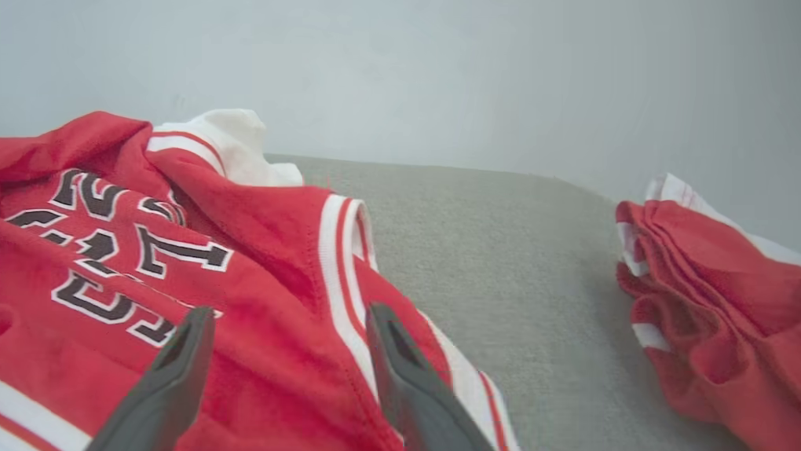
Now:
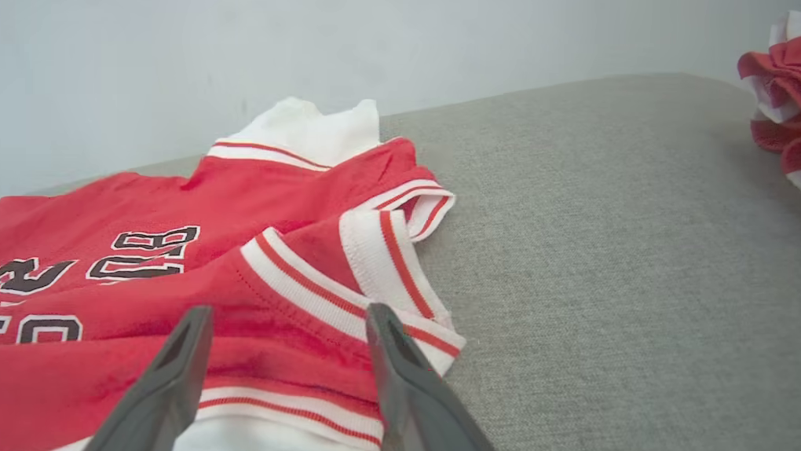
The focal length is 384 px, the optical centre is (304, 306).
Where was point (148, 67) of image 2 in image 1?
[71, 32]
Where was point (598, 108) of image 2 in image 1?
[494, 208]
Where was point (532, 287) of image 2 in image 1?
hidden
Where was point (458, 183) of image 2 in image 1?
hidden
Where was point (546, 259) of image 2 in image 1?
hidden
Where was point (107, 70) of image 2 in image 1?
[22, 22]
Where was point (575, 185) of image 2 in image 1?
[444, 291]
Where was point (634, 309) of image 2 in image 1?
hidden
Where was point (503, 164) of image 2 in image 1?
[388, 250]
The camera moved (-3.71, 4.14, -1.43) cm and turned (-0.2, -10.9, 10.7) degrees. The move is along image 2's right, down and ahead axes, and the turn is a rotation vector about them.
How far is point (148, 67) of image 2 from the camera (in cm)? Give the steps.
Same point in image 1: (71, 32)
Lens distortion: too large to triangulate
Estimated depth ~ 50.5 cm
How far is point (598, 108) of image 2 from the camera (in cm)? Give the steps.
Same point in image 1: (494, 208)
Lens distortion: too large to triangulate
Estimated depth ~ 29.2 cm
